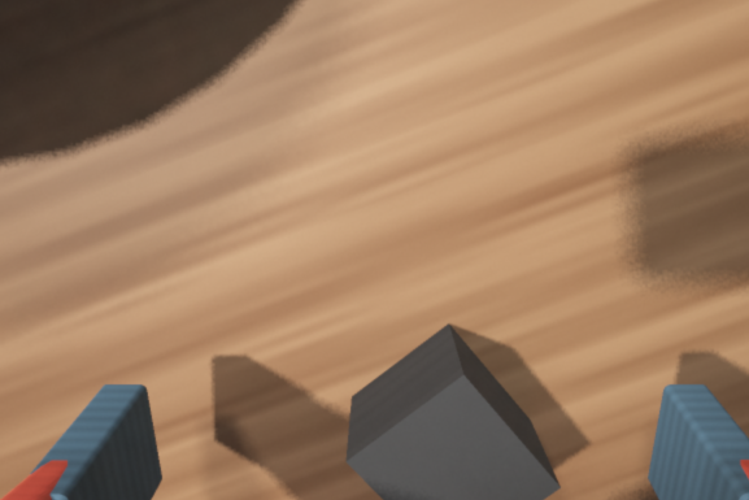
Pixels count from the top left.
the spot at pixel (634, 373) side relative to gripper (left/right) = right
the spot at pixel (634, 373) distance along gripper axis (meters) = 0.026
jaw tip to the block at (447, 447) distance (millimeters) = 8
